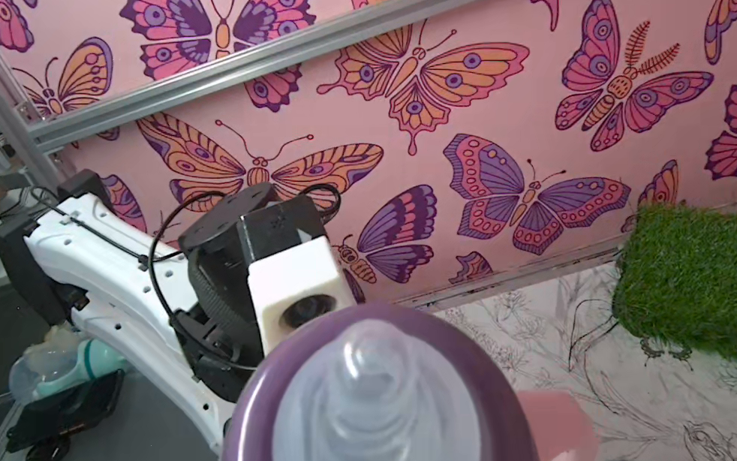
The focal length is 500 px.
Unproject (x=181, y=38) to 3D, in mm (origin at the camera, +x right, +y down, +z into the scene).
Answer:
(-232, -223, 621)

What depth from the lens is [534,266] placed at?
80.5 cm

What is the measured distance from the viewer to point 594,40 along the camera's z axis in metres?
0.637

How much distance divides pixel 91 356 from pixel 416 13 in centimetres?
69.1

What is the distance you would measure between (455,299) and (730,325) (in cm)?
34.9

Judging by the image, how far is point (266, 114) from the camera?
2.211 feet

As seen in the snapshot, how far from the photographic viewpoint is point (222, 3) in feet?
1.968

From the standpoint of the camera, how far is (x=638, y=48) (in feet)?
2.120

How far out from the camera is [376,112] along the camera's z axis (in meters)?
0.679

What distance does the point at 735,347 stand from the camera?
0.535 metres

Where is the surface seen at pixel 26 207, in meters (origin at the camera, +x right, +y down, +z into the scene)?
(-0.269, -0.018, 0.401)

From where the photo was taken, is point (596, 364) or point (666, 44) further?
point (666, 44)

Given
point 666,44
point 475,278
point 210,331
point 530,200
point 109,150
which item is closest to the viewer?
point 210,331

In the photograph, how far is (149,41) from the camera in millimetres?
621

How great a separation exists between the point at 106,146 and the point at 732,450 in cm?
79.5

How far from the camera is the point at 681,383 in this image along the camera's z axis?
55.4cm

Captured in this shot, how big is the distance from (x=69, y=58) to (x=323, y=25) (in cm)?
32.2

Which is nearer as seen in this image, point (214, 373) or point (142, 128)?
point (214, 373)

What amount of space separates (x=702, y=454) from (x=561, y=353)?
0.170 m

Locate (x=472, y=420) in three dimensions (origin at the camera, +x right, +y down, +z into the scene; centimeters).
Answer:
(2.1, 3.5, 10.2)

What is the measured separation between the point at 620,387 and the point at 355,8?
515 mm

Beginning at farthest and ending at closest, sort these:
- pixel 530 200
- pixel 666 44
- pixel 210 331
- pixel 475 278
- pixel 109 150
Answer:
pixel 475 278 > pixel 530 200 > pixel 109 150 > pixel 666 44 > pixel 210 331

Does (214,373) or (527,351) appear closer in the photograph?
(214,373)
